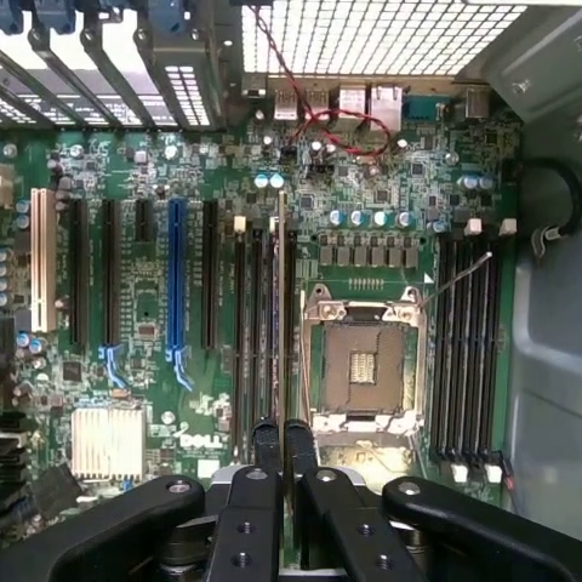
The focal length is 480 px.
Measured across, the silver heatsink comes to 4.7 centimeters.
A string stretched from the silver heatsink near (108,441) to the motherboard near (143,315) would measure 8.1 centimeters.
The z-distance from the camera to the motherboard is 30.0 centimeters.
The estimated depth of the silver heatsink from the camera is 29.6 centimeters.
